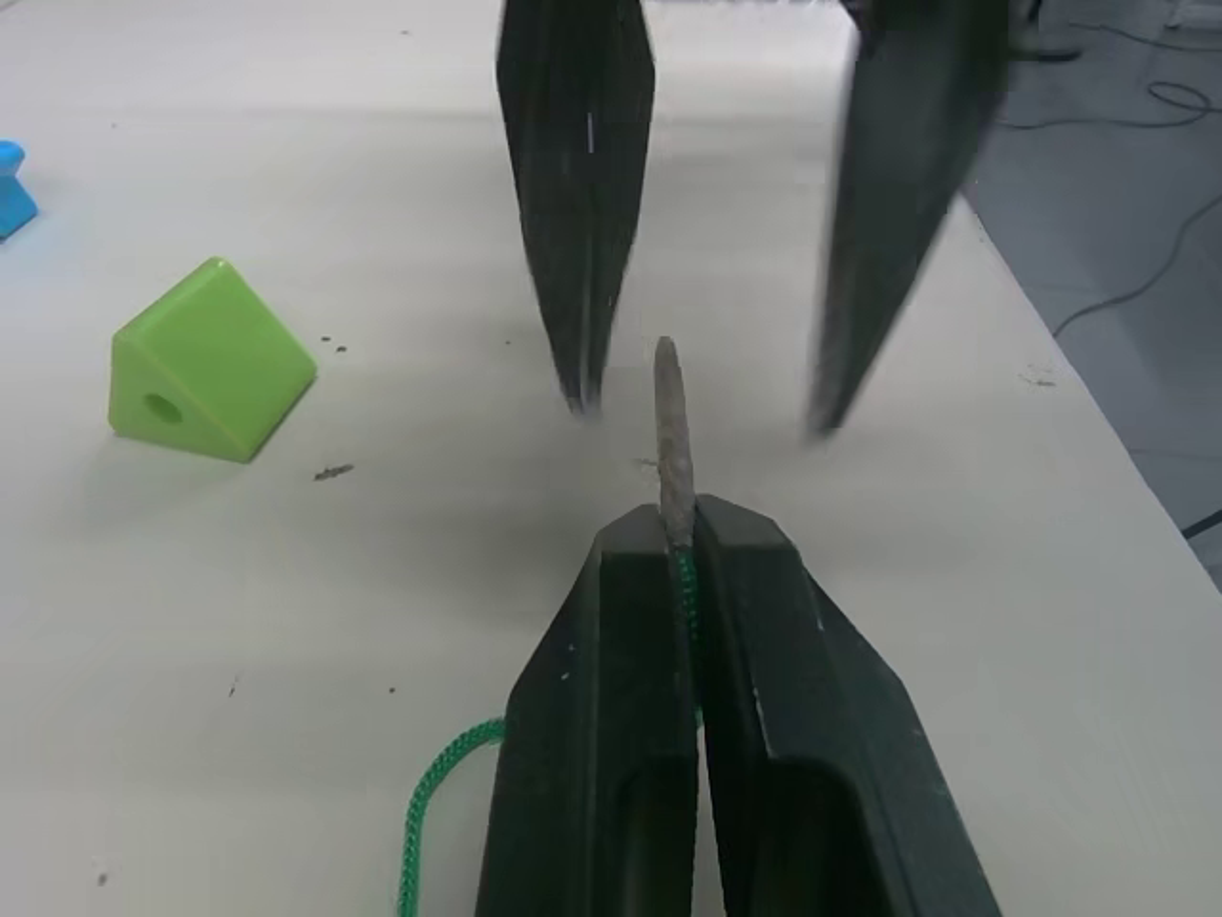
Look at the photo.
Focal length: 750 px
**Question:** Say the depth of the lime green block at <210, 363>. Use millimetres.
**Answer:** Approximately 143 millimetres.

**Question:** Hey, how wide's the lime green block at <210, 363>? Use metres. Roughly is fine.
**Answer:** Roughly 0.04 metres.

